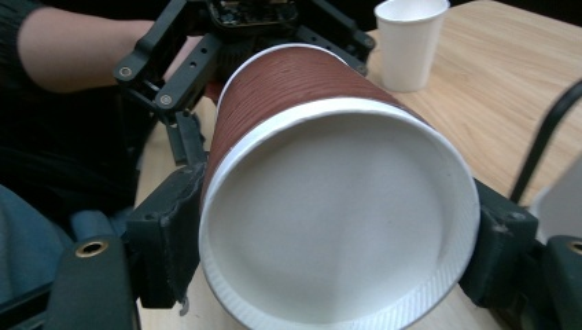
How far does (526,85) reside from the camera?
331 mm

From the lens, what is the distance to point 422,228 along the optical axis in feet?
0.24

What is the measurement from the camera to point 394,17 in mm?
354

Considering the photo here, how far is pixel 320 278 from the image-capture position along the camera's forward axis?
75 mm

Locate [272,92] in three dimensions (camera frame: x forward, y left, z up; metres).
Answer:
(0.073, 0.004, 0.017)

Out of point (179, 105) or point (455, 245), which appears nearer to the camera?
point (455, 245)

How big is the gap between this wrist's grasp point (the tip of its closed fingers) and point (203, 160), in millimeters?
54

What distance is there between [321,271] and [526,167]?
136 millimetres

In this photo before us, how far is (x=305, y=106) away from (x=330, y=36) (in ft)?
0.50

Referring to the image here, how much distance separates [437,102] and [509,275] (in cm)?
30.9

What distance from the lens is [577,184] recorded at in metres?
0.14

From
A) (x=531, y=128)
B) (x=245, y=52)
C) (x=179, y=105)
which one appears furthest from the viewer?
(x=531, y=128)

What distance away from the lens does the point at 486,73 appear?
0.36m

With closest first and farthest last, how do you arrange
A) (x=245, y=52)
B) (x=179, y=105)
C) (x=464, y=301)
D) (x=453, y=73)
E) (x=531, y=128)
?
(x=179, y=105), (x=245, y=52), (x=464, y=301), (x=531, y=128), (x=453, y=73)

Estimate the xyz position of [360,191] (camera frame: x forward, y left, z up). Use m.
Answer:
(0.069, -0.016, -0.006)

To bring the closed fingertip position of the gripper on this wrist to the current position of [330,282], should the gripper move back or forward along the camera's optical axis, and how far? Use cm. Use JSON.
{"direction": "back", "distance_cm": 3.7}

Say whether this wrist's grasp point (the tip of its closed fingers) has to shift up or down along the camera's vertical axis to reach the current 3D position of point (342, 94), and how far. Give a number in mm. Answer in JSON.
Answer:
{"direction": "up", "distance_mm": 21}

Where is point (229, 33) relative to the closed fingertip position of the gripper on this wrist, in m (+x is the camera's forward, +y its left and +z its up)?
(0.048, 0.041, 0.077)

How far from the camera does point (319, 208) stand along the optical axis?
69 millimetres

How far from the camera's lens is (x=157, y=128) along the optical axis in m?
0.41

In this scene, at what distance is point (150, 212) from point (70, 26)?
1.097ft

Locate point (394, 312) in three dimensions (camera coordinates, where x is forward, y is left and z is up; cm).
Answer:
(7.6, -2.7, -3.8)

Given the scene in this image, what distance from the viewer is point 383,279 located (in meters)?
0.08

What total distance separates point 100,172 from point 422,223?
0.44m

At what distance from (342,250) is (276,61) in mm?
62

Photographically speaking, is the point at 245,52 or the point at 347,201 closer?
the point at 347,201
